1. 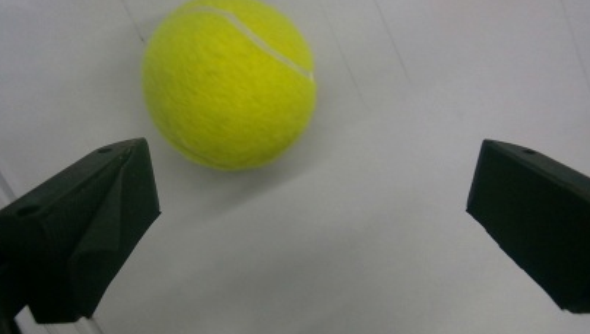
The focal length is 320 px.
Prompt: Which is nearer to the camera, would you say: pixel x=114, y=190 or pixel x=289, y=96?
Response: Pixel x=114, y=190.

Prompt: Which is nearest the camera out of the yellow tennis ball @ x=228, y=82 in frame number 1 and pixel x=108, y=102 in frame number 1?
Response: The yellow tennis ball @ x=228, y=82 in frame number 1.

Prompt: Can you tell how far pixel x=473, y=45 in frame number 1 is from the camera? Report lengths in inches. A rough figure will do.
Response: About 7 inches.

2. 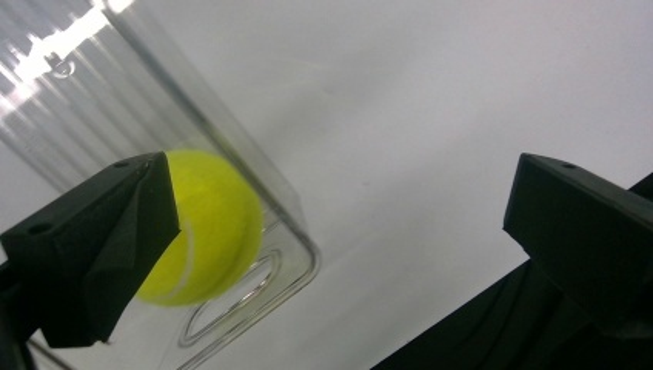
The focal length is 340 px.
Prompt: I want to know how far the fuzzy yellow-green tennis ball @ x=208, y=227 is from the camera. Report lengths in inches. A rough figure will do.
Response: About 5 inches.

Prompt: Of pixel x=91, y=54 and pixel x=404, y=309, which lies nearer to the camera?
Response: Pixel x=91, y=54.

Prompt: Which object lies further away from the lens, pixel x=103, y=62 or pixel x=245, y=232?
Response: Pixel x=103, y=62.

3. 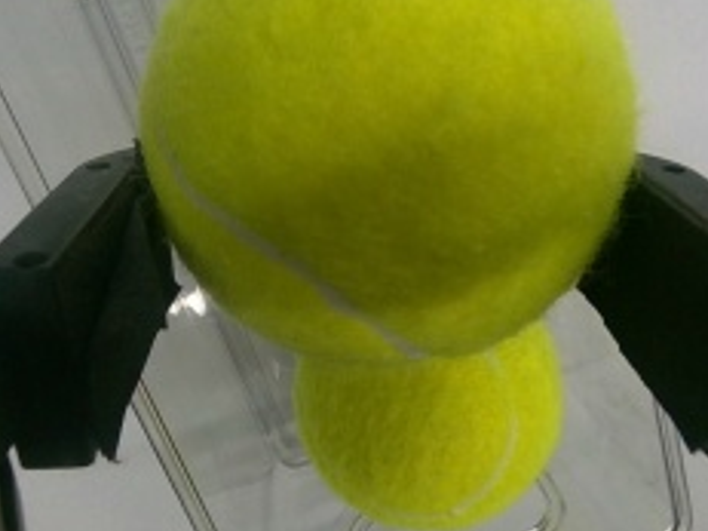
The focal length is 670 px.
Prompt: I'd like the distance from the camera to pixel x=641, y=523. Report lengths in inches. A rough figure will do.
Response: About 10 inches.

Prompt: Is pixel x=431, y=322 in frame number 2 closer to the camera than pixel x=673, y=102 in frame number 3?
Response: No.

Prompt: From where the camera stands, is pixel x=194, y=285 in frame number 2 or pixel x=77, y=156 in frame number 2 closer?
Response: Pixel x=194, y=285 in frame number 2.

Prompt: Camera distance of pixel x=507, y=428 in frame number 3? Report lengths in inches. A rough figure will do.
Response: About 6 inches.

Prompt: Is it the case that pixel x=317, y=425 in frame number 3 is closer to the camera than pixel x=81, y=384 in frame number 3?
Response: No.

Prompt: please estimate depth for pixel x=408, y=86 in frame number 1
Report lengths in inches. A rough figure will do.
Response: About 7 inches.

